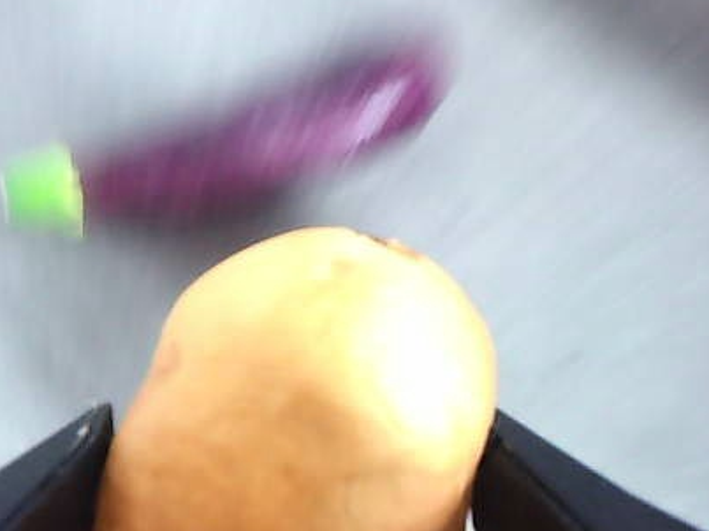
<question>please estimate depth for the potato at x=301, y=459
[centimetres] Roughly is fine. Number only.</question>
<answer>9</answer>
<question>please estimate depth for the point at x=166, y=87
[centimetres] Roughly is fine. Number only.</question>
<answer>36</answer>
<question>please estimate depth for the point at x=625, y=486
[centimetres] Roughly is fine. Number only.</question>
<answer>29</answer>
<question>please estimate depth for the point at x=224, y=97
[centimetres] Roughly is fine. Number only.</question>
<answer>35</answer>
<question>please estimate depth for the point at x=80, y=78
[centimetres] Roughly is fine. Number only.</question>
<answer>36</answer>
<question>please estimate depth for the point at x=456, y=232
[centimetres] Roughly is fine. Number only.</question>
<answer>33</answer>
